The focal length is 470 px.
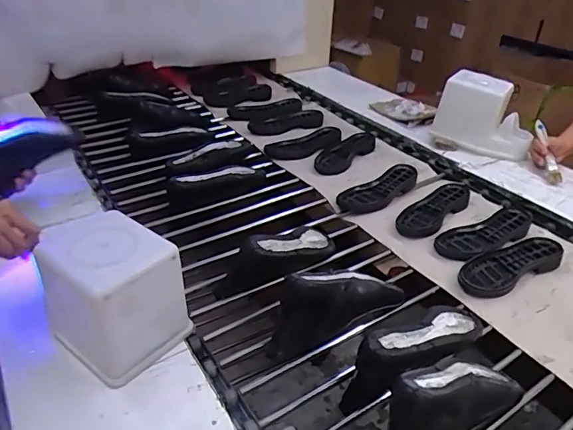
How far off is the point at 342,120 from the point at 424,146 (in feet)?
1.061

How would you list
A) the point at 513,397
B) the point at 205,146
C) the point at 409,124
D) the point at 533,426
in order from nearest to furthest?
the point at 513,397 → the point at 533,426 → the point at 205,146 → the point at 409,124

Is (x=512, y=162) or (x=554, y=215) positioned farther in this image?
(x=512, y=162)

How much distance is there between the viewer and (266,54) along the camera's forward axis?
1787 mm

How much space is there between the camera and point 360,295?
2.497 ft

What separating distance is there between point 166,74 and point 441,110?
953mm

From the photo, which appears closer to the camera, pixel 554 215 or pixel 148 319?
pixel 148 319

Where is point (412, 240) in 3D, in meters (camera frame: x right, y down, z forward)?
(0.256, 0.052, 0.957)

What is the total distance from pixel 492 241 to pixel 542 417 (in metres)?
0.329

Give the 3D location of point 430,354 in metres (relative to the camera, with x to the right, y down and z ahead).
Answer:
(0.202, 0.196, 0.662)

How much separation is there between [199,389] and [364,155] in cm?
83.4

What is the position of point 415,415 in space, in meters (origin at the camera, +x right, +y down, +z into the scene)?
(0.154, 0.239, 0.563)

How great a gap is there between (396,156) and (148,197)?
0.673 m

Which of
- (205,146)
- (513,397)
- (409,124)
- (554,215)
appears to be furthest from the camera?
(409,124)

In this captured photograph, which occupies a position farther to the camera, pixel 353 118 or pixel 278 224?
pixel 353 118

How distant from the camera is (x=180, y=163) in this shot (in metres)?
1.171

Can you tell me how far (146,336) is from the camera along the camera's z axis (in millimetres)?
646

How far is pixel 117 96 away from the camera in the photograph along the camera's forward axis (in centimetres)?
149.8

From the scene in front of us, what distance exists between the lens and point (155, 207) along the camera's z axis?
1.091m

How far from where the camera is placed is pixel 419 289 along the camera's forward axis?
2.804 feet

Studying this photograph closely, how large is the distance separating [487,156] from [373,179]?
0.331 meters

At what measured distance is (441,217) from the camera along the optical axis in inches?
40.61

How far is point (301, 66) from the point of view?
191.4cm
